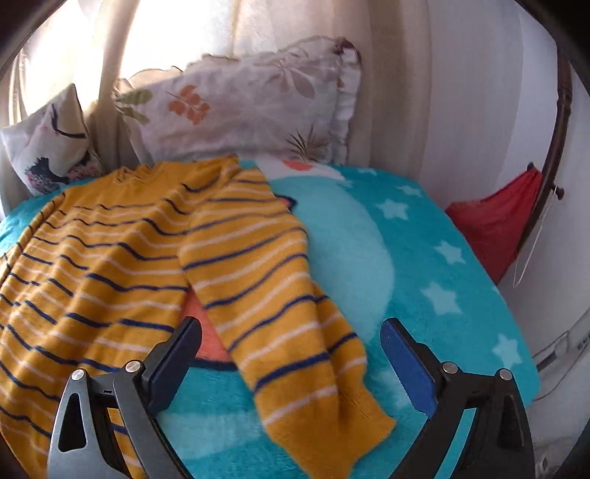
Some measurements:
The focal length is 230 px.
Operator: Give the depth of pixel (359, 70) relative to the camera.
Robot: 29.1 cm
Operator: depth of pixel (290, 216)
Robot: 24.5 cm
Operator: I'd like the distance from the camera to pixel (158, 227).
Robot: 22.2 cm
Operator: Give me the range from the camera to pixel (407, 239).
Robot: 27.3 cm
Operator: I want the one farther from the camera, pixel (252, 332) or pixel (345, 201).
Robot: Pixel (345, 201)
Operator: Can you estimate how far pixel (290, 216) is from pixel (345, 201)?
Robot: 11.3 cm
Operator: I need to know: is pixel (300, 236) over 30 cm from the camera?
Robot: No
